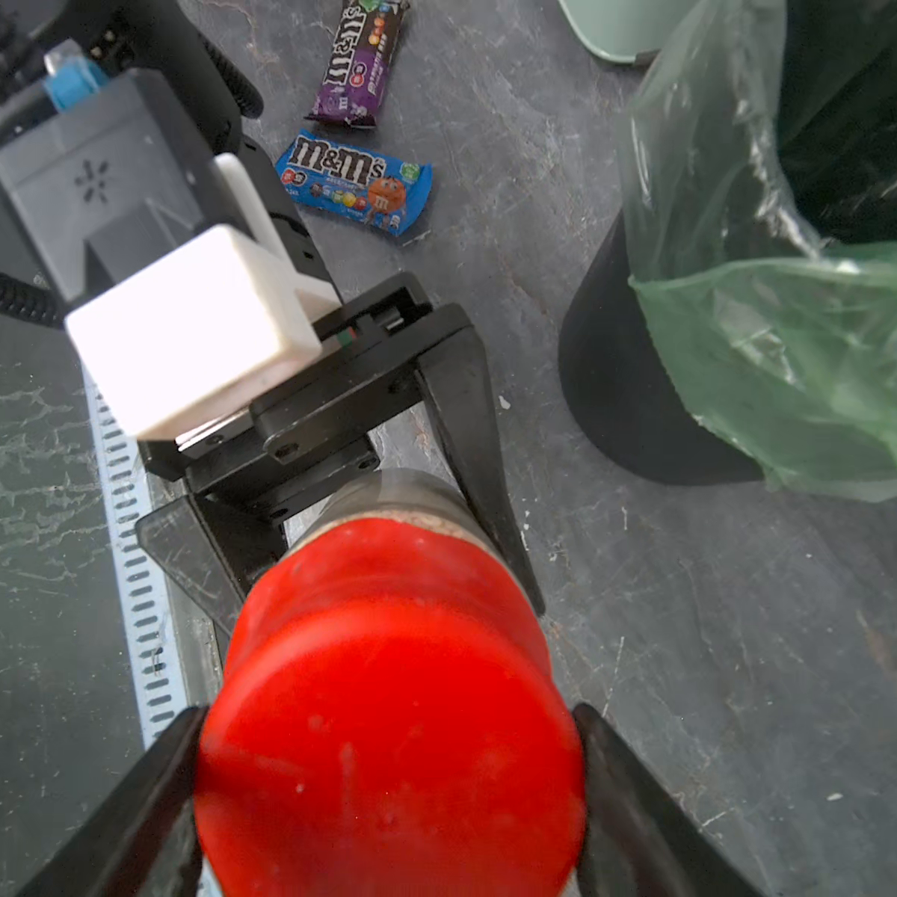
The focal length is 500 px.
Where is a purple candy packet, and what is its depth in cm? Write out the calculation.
Position in the image: (359, 63)
Endpoints: (332, 52), (390, 70)
Apparent size = sqrt((390 - 332)**2 + (70 - 52)**2) = 61 px
True size ~ 5.1 cm
Depth = focal length * true size / apparent size = 500 * 5.1 / 61 = 41.8 cm
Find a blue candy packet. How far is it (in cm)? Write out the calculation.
Position in the image: (352, 183)
Endpoints: (281, 156), (425, 206)
Apparent size = sqrt((425 - 281)**2 + (206 - 156)**2) = 152 px
True size ~ 12.9 cm
Depth = focal length * true size / apparent size = 500 * 12.9 / 152 = 42.4 cm
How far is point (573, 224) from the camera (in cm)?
39.8
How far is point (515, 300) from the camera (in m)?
0.395
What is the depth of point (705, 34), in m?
0.154
